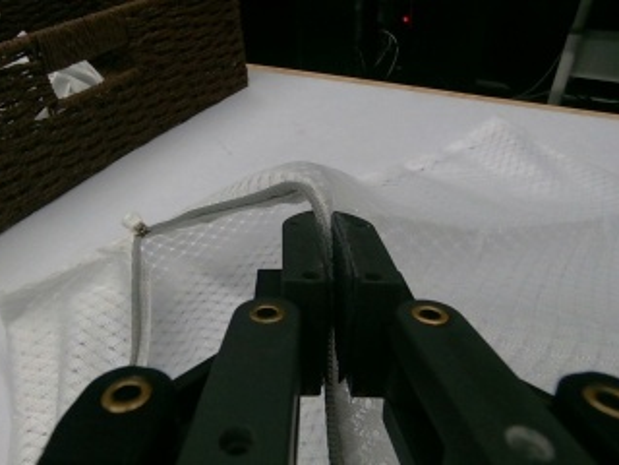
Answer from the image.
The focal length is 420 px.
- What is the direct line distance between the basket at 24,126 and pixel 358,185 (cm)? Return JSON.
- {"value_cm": 25.5}
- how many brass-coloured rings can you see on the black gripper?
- four of them
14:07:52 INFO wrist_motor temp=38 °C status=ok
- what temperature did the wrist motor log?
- 38 °C
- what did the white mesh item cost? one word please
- unknown
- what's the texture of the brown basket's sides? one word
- woven
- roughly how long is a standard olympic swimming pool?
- about 50 metres
